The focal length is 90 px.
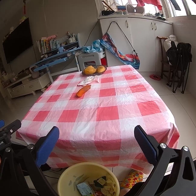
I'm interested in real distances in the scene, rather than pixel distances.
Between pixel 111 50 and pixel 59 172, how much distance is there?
139.5cm

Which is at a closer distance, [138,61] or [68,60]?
[138,61]

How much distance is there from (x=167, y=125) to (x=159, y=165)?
0.163 metres

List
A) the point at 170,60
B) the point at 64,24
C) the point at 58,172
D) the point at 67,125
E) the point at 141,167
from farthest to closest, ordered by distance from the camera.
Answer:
the point at 64,24
the point at 170,60
the point at 58,172
the point at 141,167
the point at 67,125

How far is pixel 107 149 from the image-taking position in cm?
19.2

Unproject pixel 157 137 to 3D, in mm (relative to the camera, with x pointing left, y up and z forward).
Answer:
(-139, -89, 167)

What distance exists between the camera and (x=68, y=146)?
0.638 feet

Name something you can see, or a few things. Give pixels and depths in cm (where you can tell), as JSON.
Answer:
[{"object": "grey chair", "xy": [89, 58], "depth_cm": 121.9}, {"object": "folded black chair", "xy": [178, 63]}, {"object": "yellow bin", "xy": [66, 173], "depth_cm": 24.3}, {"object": "dark dish", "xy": [102, 72], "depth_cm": 48.0}, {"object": "crumpled white tissue", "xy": [89, 80], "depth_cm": 42.6}]

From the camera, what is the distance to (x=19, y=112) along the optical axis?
3.796 ft

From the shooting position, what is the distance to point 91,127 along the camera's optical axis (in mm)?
207

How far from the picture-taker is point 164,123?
164 millimetres

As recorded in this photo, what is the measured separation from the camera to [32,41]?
4.053ft

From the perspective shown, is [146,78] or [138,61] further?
[146,78]

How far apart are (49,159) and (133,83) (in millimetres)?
479

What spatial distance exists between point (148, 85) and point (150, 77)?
1207 mm

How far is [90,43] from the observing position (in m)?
1.330

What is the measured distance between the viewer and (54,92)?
1.345ft

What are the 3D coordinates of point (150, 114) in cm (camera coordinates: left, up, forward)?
(-13.0, -3.8, 20.0)
